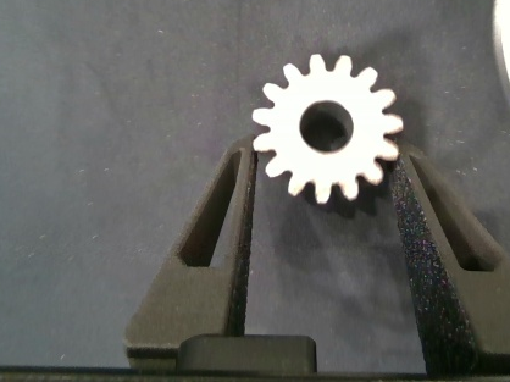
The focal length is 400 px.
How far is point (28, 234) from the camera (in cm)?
15.5
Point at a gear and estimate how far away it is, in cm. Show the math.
Pixel: (328, 103)
Endpoints: (270, 129), (402, 129)
Size in the image = 402 - 270 = 132 px
Physical size ~ 3.8 cm
Depth = focal length * physical size / size in the image = 400 * 3.8 / 132 = 11.5 cm
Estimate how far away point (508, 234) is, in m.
0.142
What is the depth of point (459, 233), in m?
0.090
